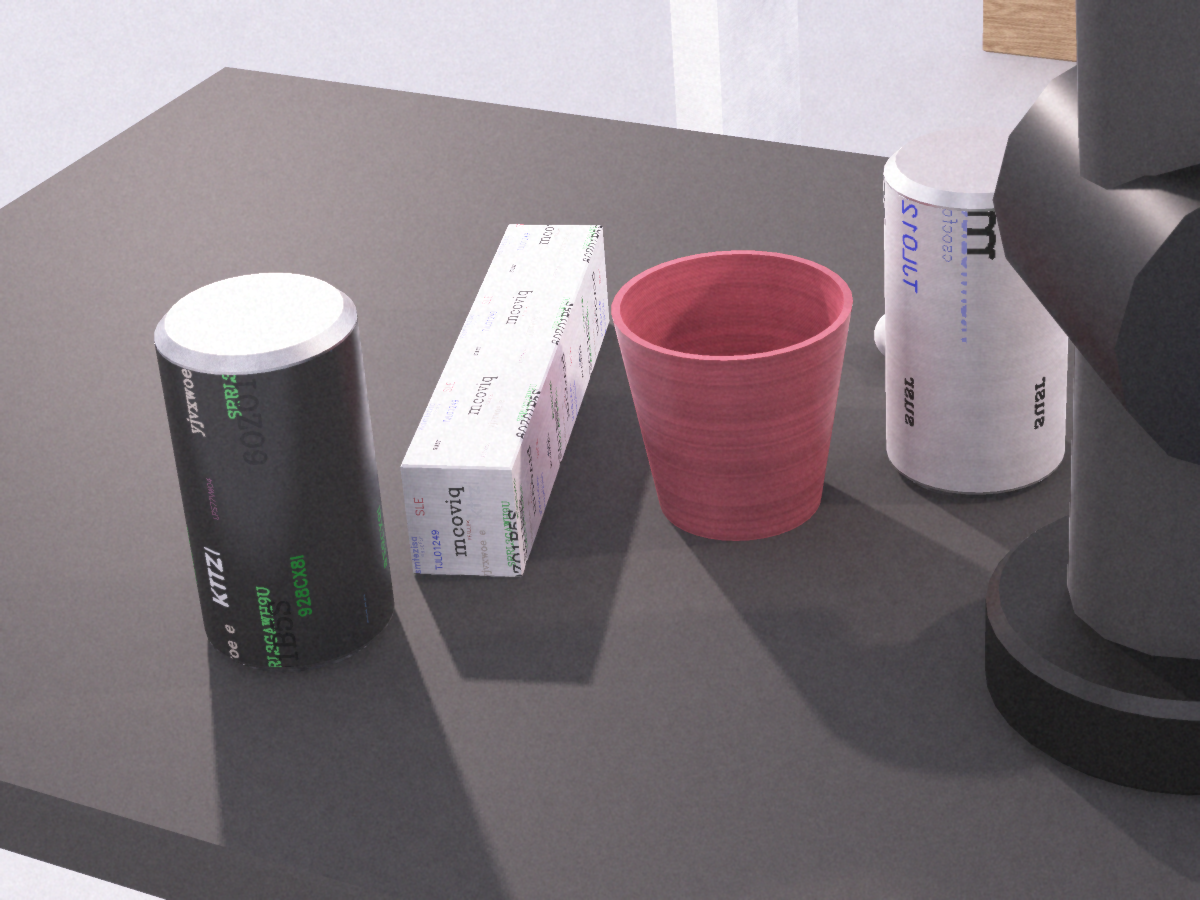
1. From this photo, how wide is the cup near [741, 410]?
It measures about 7.4 cm.
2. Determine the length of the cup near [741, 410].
Roughly 10.7 cm at its longest.
